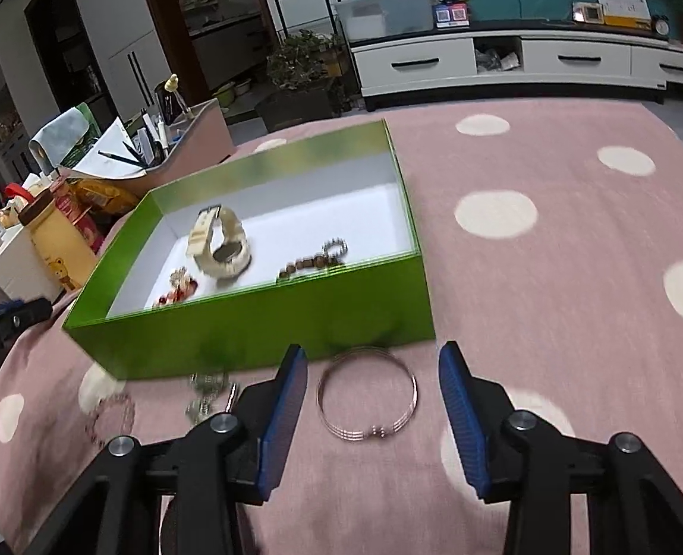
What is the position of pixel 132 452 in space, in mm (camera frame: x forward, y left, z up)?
(67, 49, -40)

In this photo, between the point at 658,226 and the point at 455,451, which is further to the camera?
the point at 658,226

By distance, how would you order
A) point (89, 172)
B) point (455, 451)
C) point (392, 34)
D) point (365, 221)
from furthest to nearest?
point (392, 34) > point (89, 172) > point (365, 221) > point (455, 451)

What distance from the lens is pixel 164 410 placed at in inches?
9.44

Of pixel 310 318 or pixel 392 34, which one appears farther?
pixel 392 34

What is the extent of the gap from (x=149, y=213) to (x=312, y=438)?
1.005 ft

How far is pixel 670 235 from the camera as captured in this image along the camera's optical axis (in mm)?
211

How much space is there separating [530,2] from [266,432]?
2.194m

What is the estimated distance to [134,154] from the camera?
461 mm

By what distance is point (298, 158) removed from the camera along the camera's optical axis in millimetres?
349

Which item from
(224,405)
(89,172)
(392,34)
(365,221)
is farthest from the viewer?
(392,34)

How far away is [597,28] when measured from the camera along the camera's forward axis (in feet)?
3.676

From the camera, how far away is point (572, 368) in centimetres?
17.7

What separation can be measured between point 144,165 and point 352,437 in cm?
48.7

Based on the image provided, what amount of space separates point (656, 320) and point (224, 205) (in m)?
0.410

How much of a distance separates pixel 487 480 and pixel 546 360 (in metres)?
0.154

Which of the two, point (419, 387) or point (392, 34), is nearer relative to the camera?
point (419, 387)

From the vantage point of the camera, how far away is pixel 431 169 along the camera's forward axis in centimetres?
37.4

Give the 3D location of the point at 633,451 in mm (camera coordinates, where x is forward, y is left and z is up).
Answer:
(56, -64, -41)

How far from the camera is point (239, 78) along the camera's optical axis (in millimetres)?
3111

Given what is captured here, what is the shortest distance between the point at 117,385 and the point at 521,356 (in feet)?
1.041

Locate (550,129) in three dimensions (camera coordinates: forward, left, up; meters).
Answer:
(0.379, -0.260, 0.186)

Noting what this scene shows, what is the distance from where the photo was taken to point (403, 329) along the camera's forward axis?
214 millimetres
